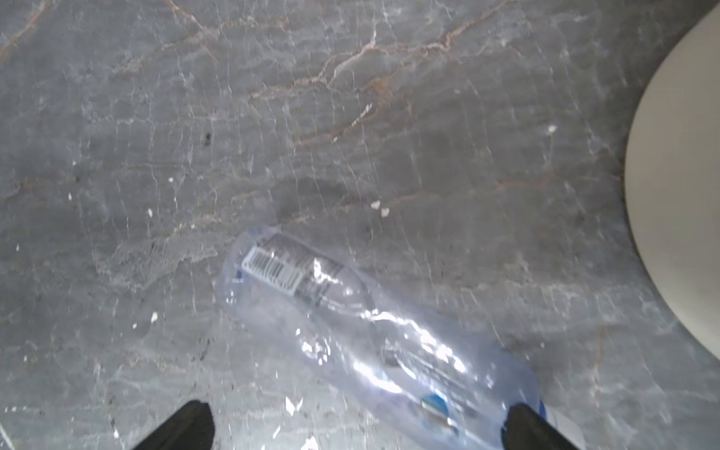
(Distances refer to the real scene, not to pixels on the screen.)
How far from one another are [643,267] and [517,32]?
5.76 inches

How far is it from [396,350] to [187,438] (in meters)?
0.082

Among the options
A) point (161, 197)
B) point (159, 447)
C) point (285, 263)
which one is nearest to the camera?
point (159, 447)

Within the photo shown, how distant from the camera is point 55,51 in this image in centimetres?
25.3

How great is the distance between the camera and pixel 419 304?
0.594 ft

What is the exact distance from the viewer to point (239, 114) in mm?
217

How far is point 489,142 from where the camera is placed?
0.187 meters

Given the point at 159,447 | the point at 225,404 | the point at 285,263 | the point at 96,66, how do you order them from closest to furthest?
the point at 159,447 < the point at 285,263 < the point at 225,404 < the point at 96,66

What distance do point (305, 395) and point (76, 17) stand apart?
1.079 ft

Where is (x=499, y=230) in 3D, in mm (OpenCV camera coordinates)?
(82, 4, 180)

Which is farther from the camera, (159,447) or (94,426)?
(94,426)

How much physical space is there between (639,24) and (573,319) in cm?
16.3

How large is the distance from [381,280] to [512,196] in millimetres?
91

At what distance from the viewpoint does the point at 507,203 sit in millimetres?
181

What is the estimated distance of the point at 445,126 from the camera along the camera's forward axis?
0.193 m

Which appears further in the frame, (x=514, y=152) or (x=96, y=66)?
(x=96, y=66)

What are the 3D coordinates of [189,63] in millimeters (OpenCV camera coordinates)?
(-125, -110, 229)

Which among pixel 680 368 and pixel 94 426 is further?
pixel 94 426

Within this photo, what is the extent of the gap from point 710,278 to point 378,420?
16.9cm

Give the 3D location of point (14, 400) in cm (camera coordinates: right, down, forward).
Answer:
(-25.7, 12.2, 21.8)

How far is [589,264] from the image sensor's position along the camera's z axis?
0.170 metres

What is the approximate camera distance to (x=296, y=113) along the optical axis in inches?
8.29

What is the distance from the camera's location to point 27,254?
0.762 ft
